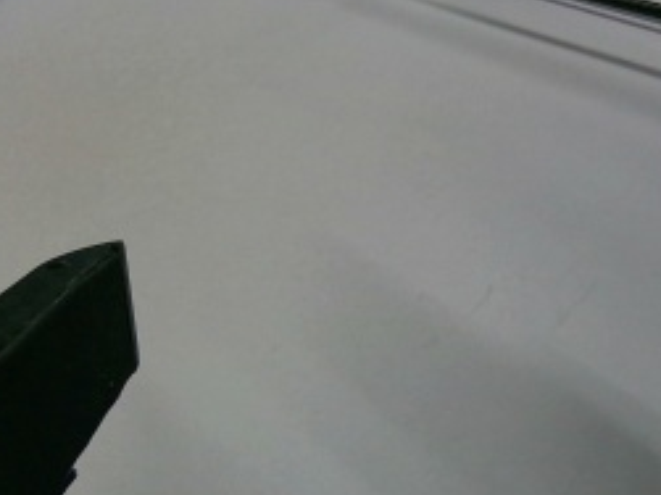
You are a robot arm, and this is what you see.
Estimate how far from the lens pixel [470, 319] is. In mm, please. Leave out the unit.
=> 144
Estimate how far from the lens pixel [625, 327] is. In mm, please. Leave out the unit.
=> 133
Estimate how far from the lens pixel [104, 101] is. In mm, please. Leave out the unit.
=> 236
Estimate how far from the lens pixel [214, 222] is. In mm, please. Leave out the unit.
=> 183
